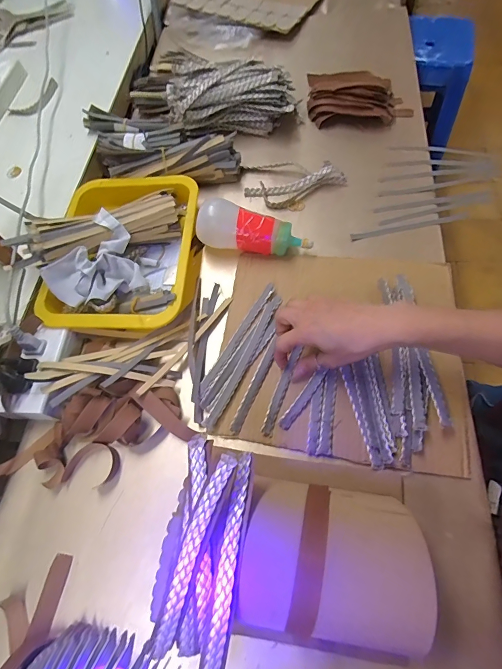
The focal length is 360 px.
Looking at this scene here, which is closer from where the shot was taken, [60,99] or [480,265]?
[60,99]

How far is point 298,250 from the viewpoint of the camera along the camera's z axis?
1.632 ft

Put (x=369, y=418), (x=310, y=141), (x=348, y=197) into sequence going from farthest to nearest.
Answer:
(x=310, y=141) → (x=348, y=197) → (x=369, y=418)

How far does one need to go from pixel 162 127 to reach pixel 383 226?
0.39m

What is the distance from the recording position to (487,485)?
1.221ft

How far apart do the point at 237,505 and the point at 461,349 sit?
0.25 m

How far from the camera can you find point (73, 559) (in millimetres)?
375

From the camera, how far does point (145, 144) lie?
0.57 meters

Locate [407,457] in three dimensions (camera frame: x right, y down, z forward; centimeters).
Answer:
(16.4, 12.9, 37.4)

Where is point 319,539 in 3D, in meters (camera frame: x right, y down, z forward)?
(0.052, 0.156, 0.272)

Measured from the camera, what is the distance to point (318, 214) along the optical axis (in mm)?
532

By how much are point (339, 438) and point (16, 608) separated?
370mm

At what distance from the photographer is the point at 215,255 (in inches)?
20.67

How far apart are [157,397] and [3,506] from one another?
207 mm

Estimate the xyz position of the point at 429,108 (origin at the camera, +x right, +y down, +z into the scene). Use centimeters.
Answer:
(67.5, -85.5, 134.8)

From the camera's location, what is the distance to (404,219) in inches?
20.20

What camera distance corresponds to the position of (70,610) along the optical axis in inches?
13.84

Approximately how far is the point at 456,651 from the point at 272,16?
1023 mm

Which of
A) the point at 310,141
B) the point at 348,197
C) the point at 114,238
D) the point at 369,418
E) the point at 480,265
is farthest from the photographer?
the point at 480,265

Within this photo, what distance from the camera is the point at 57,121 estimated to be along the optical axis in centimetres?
62.6

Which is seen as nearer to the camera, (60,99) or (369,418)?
(369,418)

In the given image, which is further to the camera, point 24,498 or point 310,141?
point 310,141

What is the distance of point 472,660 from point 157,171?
680mm
